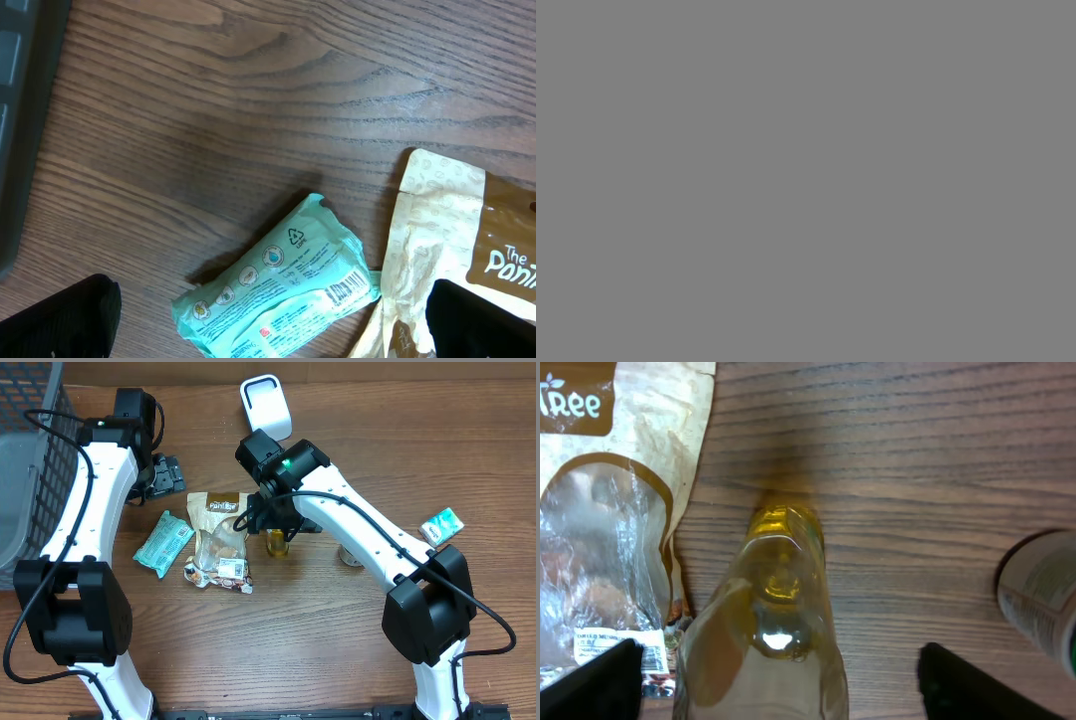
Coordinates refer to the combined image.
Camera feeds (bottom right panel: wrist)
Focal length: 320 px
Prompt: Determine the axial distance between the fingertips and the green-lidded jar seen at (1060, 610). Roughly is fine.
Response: 0.05 meters

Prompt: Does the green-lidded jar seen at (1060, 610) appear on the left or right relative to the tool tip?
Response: Right

